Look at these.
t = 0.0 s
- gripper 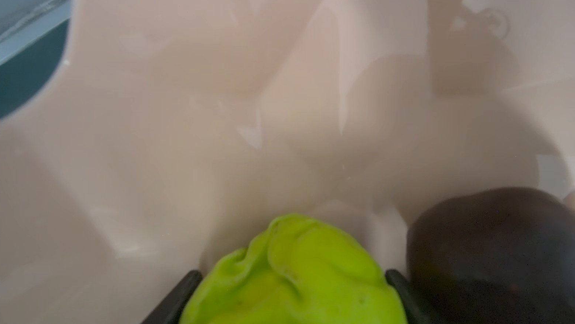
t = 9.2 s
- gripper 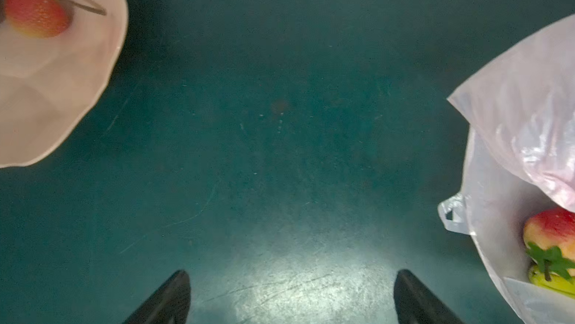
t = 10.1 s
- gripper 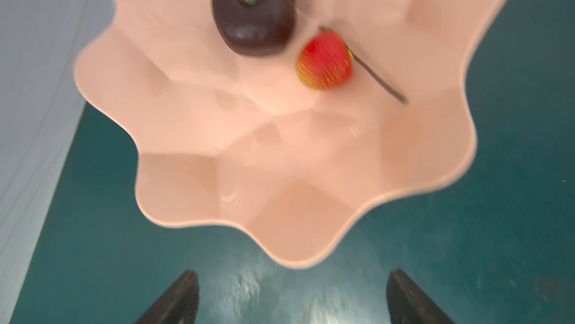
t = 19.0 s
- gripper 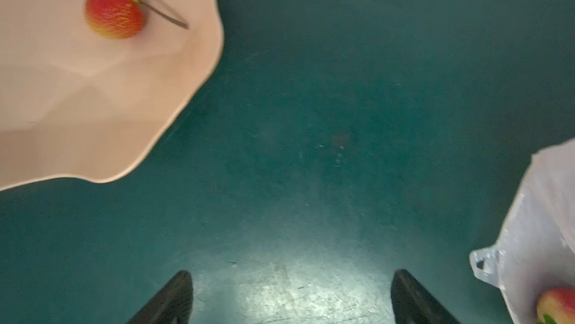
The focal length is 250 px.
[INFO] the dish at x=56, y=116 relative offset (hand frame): left 18 cm, then up 2 cm, then forward 12 cm
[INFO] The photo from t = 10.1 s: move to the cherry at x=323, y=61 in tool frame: right 2 cm, then up 6 cm, then forward 11 cm
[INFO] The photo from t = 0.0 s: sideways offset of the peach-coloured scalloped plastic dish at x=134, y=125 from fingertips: left 5 cm
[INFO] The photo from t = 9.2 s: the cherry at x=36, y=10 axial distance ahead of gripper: 16 cm
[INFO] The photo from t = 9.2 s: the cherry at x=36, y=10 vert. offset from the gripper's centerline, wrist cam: up 9 cm
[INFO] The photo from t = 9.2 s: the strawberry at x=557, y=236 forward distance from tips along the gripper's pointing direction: 12 cm
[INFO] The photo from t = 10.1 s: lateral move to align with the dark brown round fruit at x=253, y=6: left 2 cm
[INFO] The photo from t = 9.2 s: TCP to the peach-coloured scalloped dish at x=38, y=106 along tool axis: 14 cm
